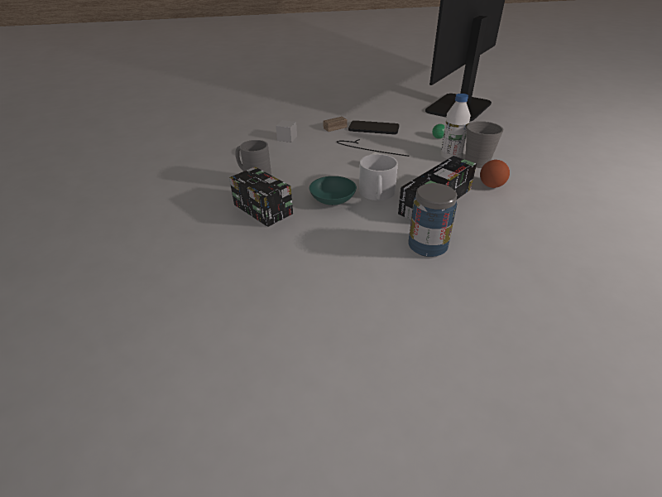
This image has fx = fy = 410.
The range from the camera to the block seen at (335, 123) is 127.9 cm.
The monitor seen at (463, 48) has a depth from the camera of 126.4 cm.
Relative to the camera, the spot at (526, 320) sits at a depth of 66.5 cm.
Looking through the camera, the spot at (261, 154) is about 95.6 cm away.
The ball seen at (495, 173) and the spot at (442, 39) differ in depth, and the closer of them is the ball seen at (495, 173).
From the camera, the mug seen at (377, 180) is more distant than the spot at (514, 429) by 38.5 cm.
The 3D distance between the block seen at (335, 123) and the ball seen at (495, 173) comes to 53.5 cm.
